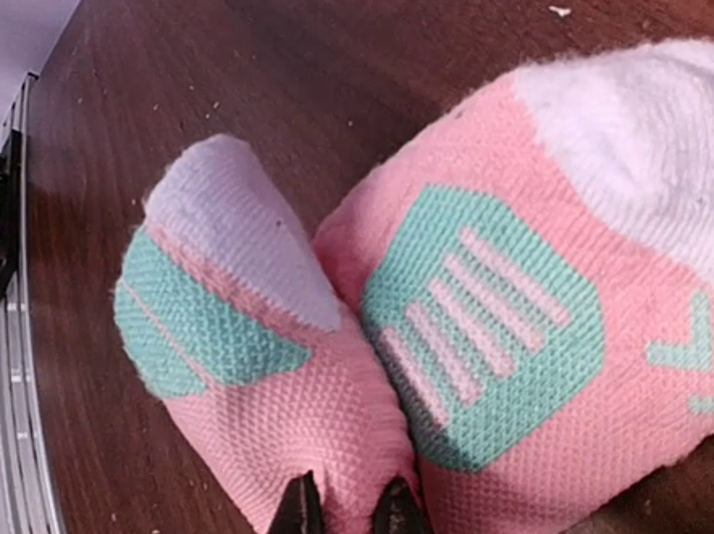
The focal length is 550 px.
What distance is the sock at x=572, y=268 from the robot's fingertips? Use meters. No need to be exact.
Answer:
The fingertips are 0.06 meters from the sock at x=572, y=268.
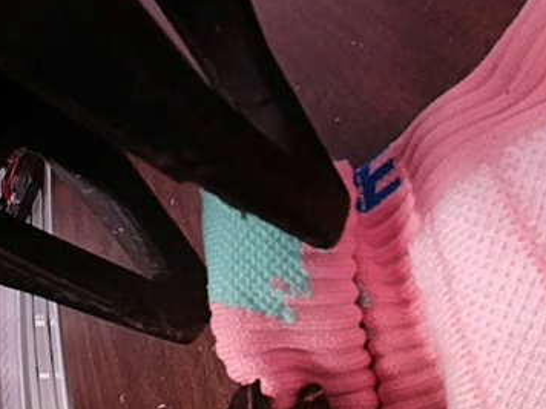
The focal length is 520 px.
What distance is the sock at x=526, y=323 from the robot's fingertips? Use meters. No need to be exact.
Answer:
The fingertips are 0.05 meters from the sock at x=526, y=323.
